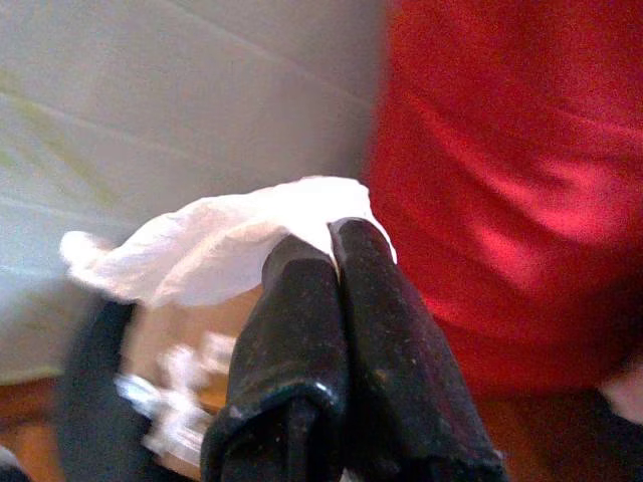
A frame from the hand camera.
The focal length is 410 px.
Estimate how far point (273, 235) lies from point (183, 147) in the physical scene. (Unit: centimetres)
26.6 cm.
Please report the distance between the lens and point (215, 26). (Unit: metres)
0.245 m.
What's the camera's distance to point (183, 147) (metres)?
0.320 m.
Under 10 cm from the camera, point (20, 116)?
No.
